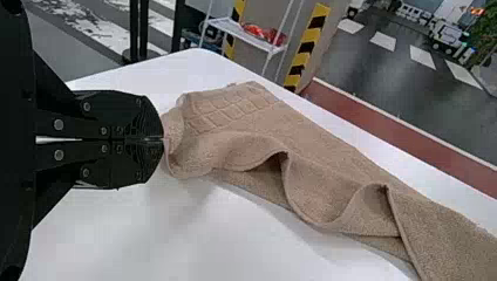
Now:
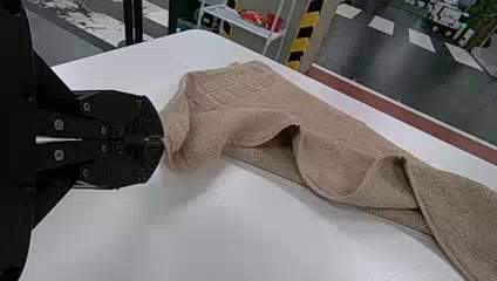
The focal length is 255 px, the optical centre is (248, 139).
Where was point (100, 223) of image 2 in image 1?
[94, 242]
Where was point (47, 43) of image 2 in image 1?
[53, 49]
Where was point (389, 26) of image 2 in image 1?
[391, 42]
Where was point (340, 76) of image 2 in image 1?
[340, 90]
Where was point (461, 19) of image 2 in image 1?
[461, 38]
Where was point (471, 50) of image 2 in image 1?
[471, 69]
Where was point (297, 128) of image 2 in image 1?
[285, 154]
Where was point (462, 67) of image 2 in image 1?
[462, 85]
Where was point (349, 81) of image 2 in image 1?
[350, 96]
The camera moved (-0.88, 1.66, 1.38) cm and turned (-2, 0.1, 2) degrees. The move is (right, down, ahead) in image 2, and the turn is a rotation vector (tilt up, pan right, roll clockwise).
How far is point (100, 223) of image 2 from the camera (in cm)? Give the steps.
Match in image 1: (94, 242)
Lens distortion: small
Without the rotation = (94, 242) rotated by (2, -0.1, -2) degrees = (99, 237)
Parallax in y = 237 - 223 = 14 px
Pixels from centre = 237 - 139 = 98 px
Depth = (focal length * move down - pixels from centre * move ahead) / parallax = (255 * 1.66 - 98 * 1.38) / 14 = (423.3 - 135.24) / 14 = 288.06 / 14 = 20.6 cm
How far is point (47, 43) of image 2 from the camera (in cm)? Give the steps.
Match in image 1: (53, 49)
Lens distortion: small
Without the rotation = (53, 49) rotated by (2, -0.1, -2) degrees = (47, 46)
Parallax in y = 46 - 43 = 3 px, too small to triangulate
Estimated depth ~ 183.8 cm
